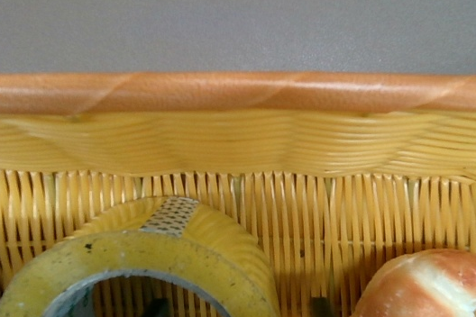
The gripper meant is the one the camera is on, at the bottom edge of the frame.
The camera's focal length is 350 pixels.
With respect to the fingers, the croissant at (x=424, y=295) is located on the right.
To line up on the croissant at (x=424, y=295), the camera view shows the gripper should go up.
